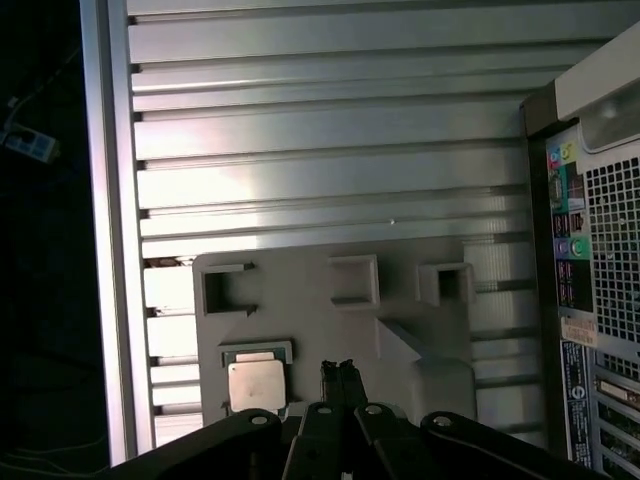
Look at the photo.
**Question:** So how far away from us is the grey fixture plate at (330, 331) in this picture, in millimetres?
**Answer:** Its depth is about 315 mm.

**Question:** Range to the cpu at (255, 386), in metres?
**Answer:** It's 0.298 m away.

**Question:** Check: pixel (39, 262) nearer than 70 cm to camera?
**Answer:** nope

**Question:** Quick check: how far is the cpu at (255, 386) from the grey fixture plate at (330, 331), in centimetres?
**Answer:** I'd say 7.1 cm.

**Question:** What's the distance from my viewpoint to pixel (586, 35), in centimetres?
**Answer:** The camera is 32.6 cm from pixel (586, 35).

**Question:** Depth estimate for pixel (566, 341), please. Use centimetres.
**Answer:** Somewhere near 30.6 cm.

